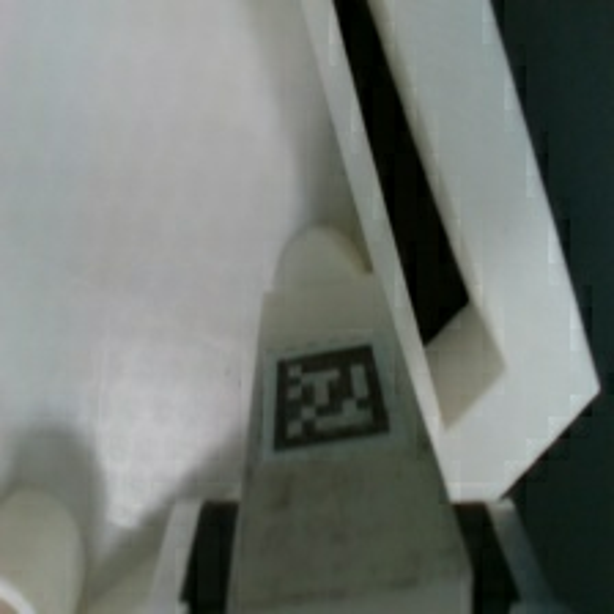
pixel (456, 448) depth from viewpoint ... 120 mm
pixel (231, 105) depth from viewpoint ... 120 mm
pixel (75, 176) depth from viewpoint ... 134 mm
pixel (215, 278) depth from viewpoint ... 140 mm
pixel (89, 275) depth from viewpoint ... 140 mm
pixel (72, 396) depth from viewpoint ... 127 mm
